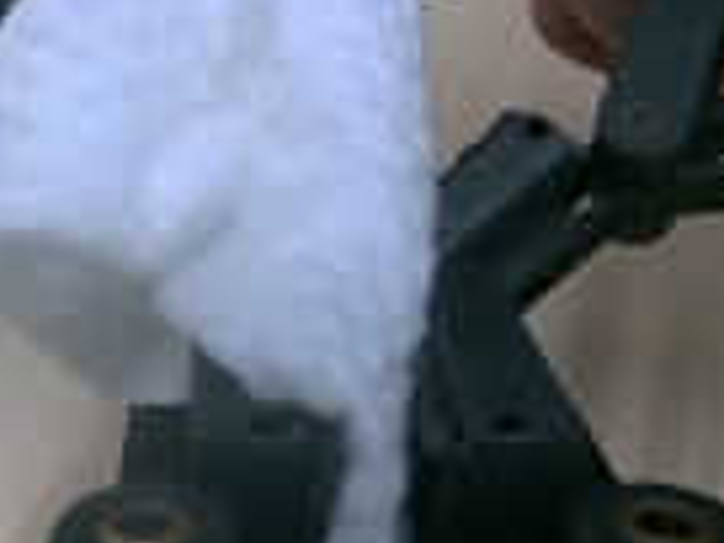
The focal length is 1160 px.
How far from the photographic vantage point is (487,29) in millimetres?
360

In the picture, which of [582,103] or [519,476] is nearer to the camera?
[519,476]

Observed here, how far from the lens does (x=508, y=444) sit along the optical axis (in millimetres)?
76

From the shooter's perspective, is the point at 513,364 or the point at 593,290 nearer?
the point at 513,364

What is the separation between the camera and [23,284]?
9.3 centimetres

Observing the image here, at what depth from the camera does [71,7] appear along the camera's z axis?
94 millimetres

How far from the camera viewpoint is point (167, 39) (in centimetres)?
9.4

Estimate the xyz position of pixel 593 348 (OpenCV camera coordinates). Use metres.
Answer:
(0.056, 0.019, 0.293)

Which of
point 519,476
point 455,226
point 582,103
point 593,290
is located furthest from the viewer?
point 582,103

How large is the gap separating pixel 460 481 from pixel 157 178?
3.4 cm

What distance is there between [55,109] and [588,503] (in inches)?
1.96

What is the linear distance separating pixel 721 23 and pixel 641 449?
0.157 m

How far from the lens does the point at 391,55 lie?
0.096m

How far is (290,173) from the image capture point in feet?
0.296

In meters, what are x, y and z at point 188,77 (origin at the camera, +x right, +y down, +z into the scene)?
(-0.014, -0.016, 0.093)

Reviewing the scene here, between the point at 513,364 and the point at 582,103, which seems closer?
the point at 513,364

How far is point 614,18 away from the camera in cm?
20.0

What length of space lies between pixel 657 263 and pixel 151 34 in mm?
245

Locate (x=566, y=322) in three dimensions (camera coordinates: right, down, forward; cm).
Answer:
(5.0, 1.3, 29.5)

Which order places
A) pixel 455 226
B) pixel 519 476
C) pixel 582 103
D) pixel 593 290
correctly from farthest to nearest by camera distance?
pixel 582 103 → pixel 593 290 → pixel 455 226 → pixel 519 476

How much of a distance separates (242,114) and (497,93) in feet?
0.843

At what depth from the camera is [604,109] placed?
13.7 cm
